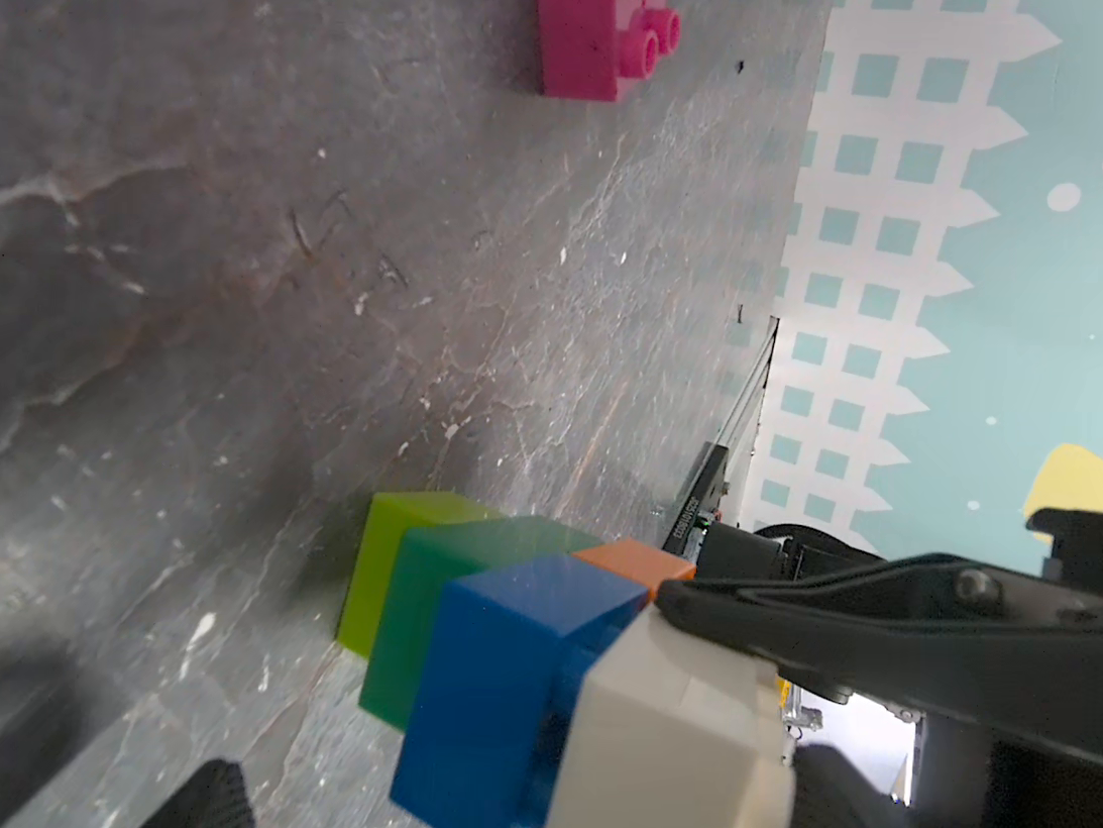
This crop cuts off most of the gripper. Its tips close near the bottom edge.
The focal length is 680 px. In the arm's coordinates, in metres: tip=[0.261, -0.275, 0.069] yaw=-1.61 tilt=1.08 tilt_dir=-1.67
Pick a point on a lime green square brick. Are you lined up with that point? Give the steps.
Lime green square brick: pixel (403, 509)
Where the gripper would land, going straight down: (511, 802)
Offset right in the image ≈ 0.039 m (measured in the arm's xy plane; from this camera angle, the point appears left of the landing spot)
Offset up in the image ≈ 0.007 m
Image right, in the arm's axes = (cos(yaw), sin(yaw)) = (cos(-1.61), sin(-1.61)) = (-0.039, -0.999)
Image up, in the arm's axes = (-sin(yaw), cos(yaw)) = (0.999, -0.039)
Move = offset right · image right + offset up · image up = 0.039 · (-0.039, -0.999) + 0.007 · (0.999, -0.039) = (0.005, -0.039) m
Goal = tip + move = (0.261, -0.275) + (0.005, -0.039) = (0.266, -0.314) m
Length of the move = √(0.005² + (-0.039)²) = 0.039 m
Lined up (within 0.02 m)? 0.039 ≥ 0.02, so no
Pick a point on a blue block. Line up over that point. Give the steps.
Blue block: pixel (524, 623)
Where the gripper would land, going straight down: (511, 802)
Offset right in the image ≈ 0.019 m
Offset up in the image ≈ 0.012 m
Image right, in the arm's axes = (cos(yaw), sin(yaw)) = (cos(-1.61), sin(-1.61)) = (-0.039, -0.999)
Image up, in the arm's axes = (-sin(yaw), cos(yaw)) = (0.999, -0.039)
Move = offset right · image right + offset up · image up = 0.019 · (-0.039, -0.999) + 0.012 · (0.999, -0.039) = (0.011, -0.019) m
Goal = tip + move = (0.261, -0.275) + (0.011, -0.019) = (0.272, -0.294) m
Length of the move = √(0.011² + (-0.019)²) = 0.022 m
Lined up before moving (within 0.02 m)? 0.022 ≥ 0.02, so no
